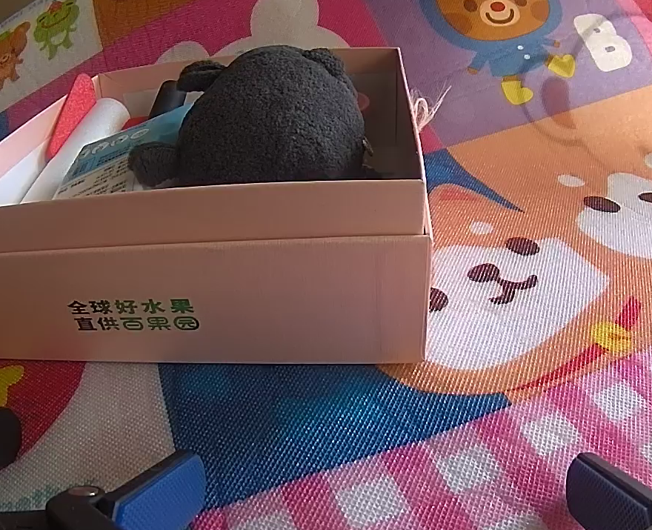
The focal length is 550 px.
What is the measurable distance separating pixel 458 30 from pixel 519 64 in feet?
0.164

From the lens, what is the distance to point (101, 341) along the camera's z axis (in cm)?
19.2

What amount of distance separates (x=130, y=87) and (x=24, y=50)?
0.181 metres

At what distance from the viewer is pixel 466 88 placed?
1.170ft

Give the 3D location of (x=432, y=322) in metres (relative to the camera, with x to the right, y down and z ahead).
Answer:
(0.041, 0.022, 0.208)

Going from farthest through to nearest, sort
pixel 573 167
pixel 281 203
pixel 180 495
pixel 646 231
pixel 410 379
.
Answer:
pixel 573 167
pixel 646 231
pixel 410 379
pixel 281 203
pixel 180 495

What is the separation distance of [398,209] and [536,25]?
29.1 cm

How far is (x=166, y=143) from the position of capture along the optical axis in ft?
0.687

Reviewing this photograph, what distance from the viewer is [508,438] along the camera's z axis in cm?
15.8

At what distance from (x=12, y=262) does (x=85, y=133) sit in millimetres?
127

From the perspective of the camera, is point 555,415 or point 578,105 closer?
point 555,415

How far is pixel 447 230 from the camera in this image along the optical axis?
267 mm

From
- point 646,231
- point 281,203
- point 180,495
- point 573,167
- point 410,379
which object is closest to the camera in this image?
point 180,495

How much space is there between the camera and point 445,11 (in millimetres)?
366

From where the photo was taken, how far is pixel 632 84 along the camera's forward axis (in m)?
0.348

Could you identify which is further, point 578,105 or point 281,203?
point 578,105

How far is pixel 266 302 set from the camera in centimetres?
17.6

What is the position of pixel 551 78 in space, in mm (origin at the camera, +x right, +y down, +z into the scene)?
(156, -137, 354)

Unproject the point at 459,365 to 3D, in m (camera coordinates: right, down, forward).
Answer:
(0.047, 0.035, 0.187)

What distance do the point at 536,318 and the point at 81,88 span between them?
27.9 cm

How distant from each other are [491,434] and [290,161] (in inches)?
4.37

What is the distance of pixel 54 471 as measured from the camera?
160mm

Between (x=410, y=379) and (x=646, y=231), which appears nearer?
(x=410, y=379)
